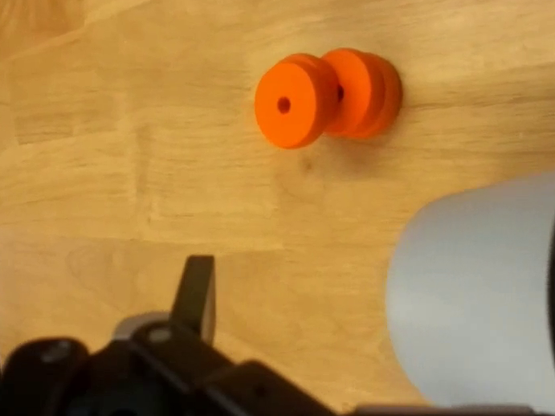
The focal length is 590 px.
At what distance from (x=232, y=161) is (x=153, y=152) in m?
0.074

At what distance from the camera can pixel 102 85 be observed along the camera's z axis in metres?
0.410

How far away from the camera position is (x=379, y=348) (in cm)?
27.9

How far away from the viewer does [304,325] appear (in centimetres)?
30.9

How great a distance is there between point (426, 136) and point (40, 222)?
361mm

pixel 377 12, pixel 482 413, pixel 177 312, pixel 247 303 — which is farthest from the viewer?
pixel 247 303

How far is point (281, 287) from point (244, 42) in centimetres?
13.3

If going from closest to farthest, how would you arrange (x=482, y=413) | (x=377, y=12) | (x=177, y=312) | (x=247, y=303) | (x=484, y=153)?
(x=482, y=413) < (x=177, y=312) < (x=484, y=153) < (x=377, y=12) < (x=247, y=303)

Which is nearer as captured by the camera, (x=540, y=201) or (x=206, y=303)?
(x=206, y=303)

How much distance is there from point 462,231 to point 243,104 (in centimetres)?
17.6

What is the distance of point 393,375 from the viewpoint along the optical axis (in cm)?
27.6

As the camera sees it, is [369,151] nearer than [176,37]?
Yes

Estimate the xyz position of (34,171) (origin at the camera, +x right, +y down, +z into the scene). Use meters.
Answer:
(-0.204, -0.031, 0.490)

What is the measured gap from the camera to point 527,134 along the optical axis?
224 millimetres

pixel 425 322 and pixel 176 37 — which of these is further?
pixel 176 37

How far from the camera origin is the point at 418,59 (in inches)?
9.86

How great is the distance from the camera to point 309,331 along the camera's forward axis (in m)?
0.307

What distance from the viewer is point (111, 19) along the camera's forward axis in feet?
1.292

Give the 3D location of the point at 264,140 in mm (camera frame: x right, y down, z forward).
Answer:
(-7, -36, 314)

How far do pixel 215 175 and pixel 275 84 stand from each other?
0.104m

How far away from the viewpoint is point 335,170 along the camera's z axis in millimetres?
285

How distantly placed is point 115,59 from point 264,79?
18.2 centimetres

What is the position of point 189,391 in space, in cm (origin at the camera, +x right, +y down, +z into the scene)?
(-1.4, 3.0, 9.6)
